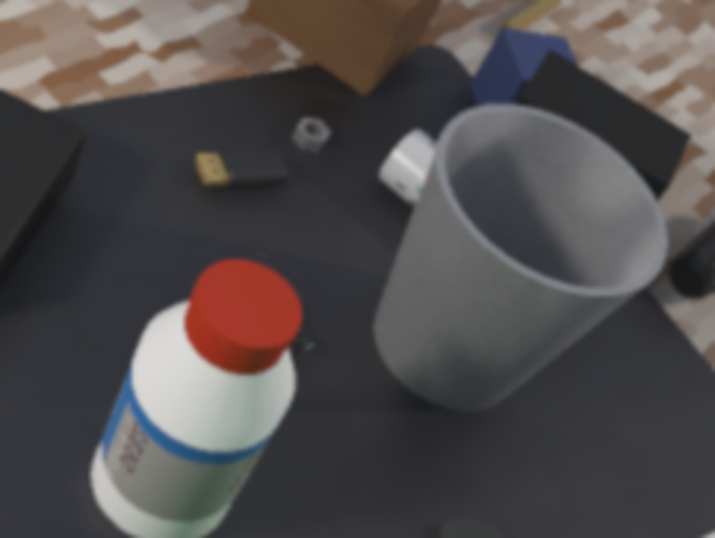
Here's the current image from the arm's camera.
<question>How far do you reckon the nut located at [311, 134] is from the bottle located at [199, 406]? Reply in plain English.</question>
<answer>Close to 0.23 m.</answer>
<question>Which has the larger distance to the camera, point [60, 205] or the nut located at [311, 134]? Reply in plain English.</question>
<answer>The more distant is the nut located at [311, 134].</answer>
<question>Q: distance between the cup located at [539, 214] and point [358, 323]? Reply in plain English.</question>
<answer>Looks like 0.08 m.</answer>
